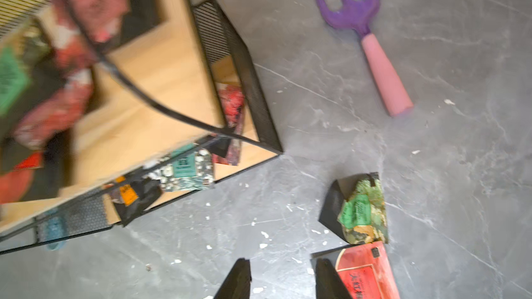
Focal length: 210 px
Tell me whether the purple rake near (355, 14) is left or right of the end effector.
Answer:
right
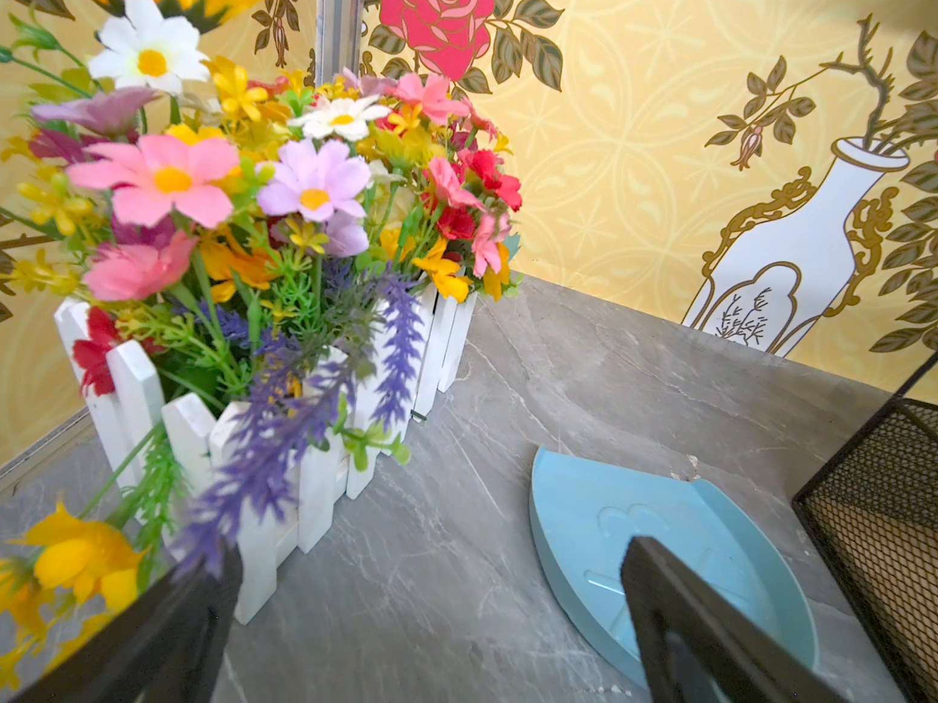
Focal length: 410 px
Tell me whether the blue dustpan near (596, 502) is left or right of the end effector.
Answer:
right
